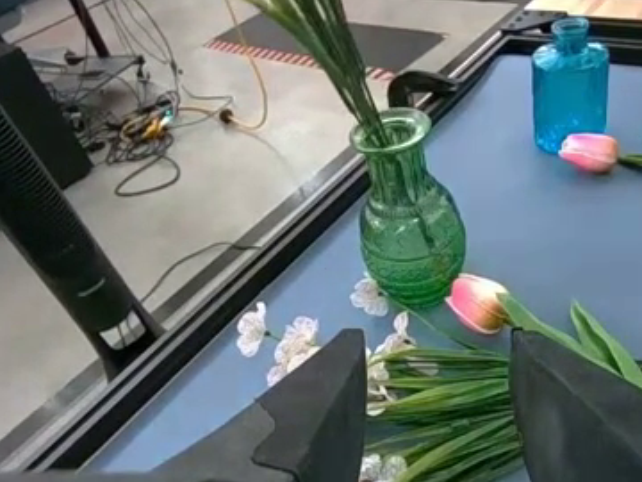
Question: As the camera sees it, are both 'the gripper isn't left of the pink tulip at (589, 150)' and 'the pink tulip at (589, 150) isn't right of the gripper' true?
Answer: no

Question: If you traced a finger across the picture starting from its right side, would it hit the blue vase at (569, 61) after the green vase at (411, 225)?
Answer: no

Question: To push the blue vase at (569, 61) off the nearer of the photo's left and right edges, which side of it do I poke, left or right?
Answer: left

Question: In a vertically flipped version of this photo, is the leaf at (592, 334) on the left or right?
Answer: right

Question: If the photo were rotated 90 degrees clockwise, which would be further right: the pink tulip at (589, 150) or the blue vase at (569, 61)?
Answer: the blue vase

